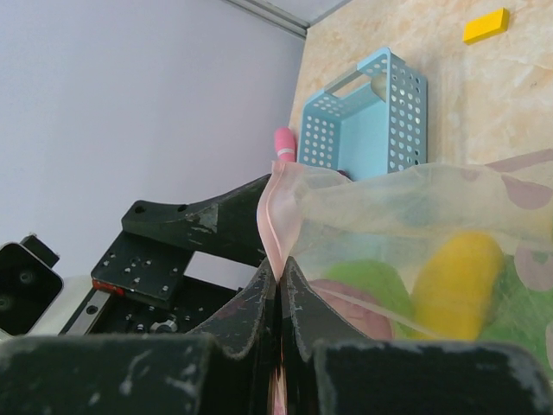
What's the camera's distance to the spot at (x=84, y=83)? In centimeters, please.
73.2 cm.

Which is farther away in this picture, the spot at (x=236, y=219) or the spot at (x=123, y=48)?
The spot at (x=123, y=48).

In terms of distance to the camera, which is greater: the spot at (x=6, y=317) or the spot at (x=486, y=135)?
The spot at (x=486, y=135).

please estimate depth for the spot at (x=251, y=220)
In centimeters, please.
21.0 cm.

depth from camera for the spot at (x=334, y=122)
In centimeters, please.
67.1 cm.

